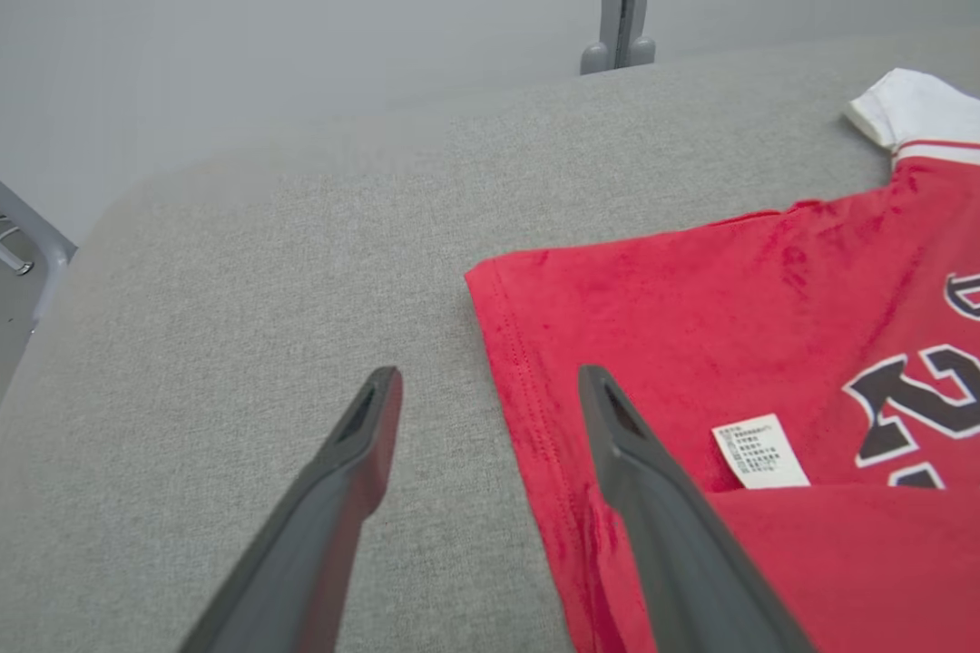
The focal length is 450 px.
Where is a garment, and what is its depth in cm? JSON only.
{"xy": [867, 316], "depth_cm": 19.8}
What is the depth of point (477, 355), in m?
0.217
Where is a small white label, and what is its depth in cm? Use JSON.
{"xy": [753, 441], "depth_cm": 17.5}
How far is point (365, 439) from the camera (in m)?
0.080
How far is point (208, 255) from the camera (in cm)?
29.0
